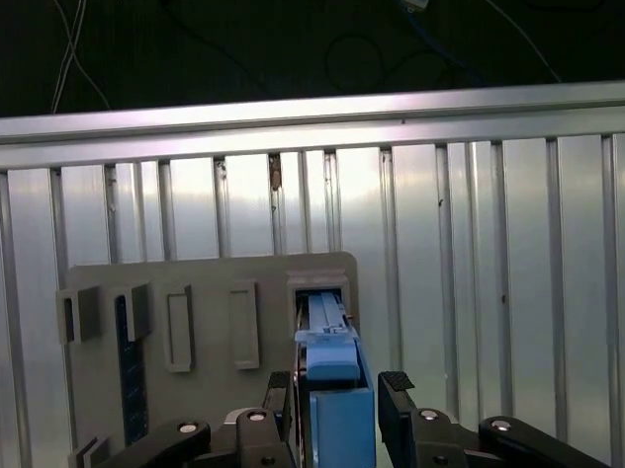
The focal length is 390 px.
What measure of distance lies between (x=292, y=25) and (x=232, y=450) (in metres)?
1.197

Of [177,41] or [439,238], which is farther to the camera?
[177,41]

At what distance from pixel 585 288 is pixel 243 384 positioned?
0.838ft

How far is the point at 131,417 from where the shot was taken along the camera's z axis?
0.257 m

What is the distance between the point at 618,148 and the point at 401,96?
0.160 metres

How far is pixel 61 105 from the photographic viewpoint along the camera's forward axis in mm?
1114

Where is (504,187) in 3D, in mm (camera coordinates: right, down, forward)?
(138, -34, 280)

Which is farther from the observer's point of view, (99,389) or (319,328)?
(99,389)

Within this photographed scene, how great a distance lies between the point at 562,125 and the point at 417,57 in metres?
0.939

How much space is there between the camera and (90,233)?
11.11 inches

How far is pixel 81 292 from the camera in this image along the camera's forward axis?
0.840ft

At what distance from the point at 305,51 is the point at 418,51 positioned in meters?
0.321

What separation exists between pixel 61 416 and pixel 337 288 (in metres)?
0.229

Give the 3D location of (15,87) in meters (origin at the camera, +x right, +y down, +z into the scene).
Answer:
(-0.849, -0.420, 1.111)

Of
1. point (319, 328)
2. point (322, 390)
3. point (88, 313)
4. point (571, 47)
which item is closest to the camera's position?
point (322, 390)

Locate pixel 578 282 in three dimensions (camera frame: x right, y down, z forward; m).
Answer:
(0.193, 0.036, 0.282)

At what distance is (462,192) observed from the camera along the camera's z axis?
28.2 centimetres

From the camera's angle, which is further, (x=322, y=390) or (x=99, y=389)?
(x=99, y=389)

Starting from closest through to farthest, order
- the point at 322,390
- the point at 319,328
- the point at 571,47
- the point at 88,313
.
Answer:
the point at 322,390, the point at 319,328, the point at 88,313, the point at 571,47

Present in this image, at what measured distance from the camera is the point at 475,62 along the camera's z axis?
3.635 feet

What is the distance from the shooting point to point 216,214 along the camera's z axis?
11.09 inches

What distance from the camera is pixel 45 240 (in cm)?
28.2

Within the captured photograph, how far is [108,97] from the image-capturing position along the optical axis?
1115 mm
